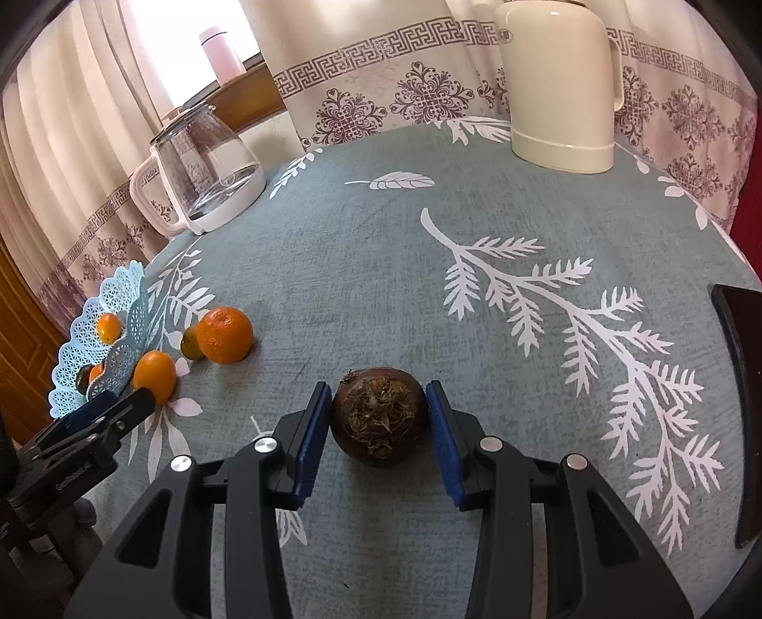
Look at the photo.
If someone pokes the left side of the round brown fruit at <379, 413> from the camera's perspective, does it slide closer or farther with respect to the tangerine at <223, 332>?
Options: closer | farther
farther
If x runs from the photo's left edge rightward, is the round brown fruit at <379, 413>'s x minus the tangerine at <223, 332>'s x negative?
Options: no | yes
no
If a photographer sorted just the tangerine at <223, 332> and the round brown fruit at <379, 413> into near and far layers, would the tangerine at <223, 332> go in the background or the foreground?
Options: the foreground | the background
the background
